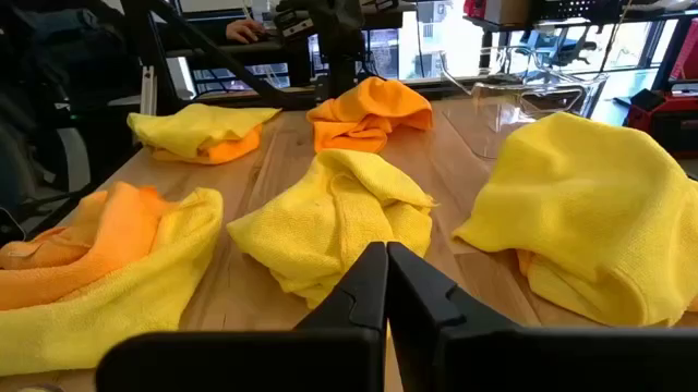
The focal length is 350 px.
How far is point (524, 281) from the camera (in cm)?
30.6
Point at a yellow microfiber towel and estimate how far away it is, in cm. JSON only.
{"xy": [587, 200], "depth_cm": 28.4}
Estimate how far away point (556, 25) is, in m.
2.512
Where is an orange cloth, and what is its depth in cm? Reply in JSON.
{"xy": [55, 265], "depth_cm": 25.6}
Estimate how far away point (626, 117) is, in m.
2.306
